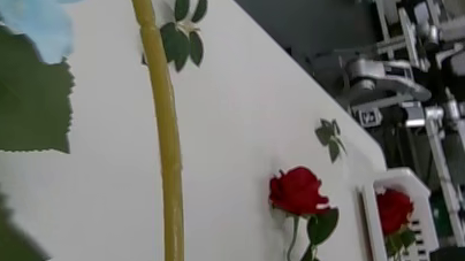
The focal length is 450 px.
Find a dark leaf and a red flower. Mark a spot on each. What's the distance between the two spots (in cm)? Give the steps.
Dark leaf: at (182, 0), depth: about 56.8 cm
Red flower: at (298, 192), depth: about 63.4 cm
Offset across the image: about 30.3 cm
Depth offset = 63.4 - 56.8 = 6.6 cm
Straight-line distance = sqrt(offset across the image^2 + depth offset^2) = sqrt(30.3^2 + 6.6^2) = 31.0 cm
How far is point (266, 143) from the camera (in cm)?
70.1
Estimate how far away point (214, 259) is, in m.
0.507
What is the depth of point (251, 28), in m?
0.775
